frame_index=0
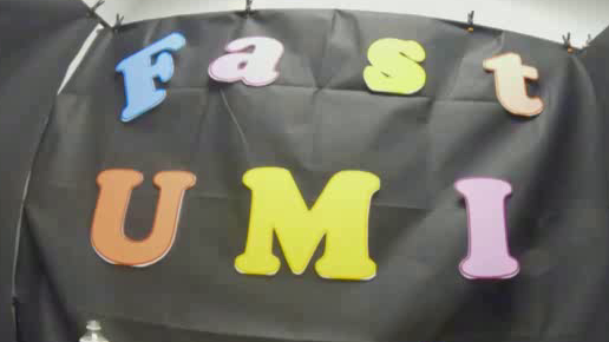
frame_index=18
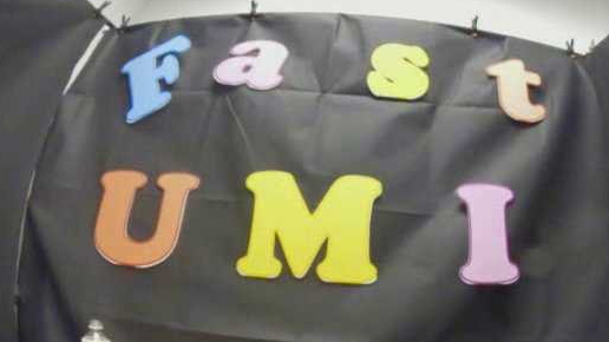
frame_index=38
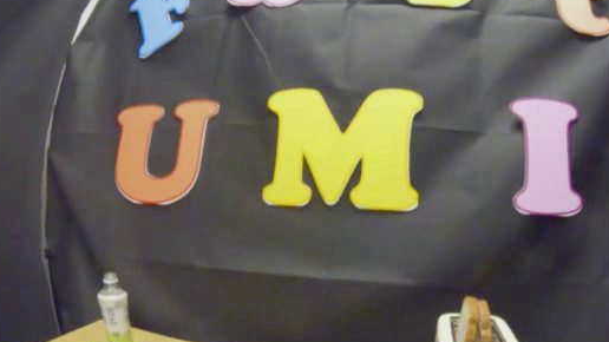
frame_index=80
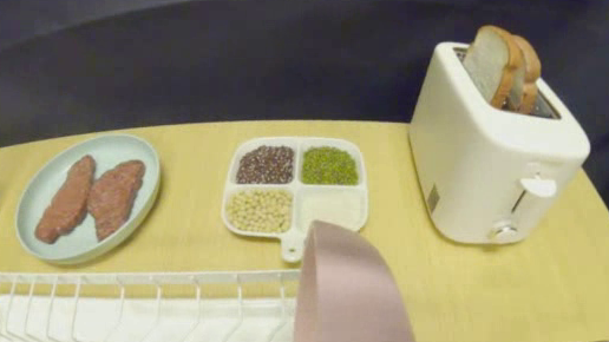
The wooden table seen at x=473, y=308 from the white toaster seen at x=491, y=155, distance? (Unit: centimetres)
17.3

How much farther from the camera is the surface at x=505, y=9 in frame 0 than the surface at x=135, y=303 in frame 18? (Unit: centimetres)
40.4

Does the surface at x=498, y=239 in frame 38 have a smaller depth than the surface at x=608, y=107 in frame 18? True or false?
True

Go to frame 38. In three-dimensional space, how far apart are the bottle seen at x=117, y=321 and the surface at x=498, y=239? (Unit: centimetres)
79.4

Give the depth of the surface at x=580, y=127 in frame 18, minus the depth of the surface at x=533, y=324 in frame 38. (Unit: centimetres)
33.6

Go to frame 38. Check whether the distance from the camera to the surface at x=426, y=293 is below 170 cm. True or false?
True

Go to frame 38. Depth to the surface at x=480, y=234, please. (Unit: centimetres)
72.3

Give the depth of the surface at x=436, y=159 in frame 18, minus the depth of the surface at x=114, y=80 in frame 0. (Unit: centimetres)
-18.6

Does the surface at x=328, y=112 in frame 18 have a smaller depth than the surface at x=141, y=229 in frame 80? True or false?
False

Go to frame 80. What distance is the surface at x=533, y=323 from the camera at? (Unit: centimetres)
29.7

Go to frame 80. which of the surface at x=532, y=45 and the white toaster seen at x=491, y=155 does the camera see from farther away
surface at x=532, y=45

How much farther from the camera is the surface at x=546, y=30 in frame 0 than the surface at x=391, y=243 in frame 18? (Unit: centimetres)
32.0

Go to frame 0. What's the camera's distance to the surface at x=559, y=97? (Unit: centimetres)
103.5

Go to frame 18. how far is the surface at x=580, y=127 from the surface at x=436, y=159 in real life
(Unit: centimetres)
52.6

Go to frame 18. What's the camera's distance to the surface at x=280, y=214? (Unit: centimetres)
95.4

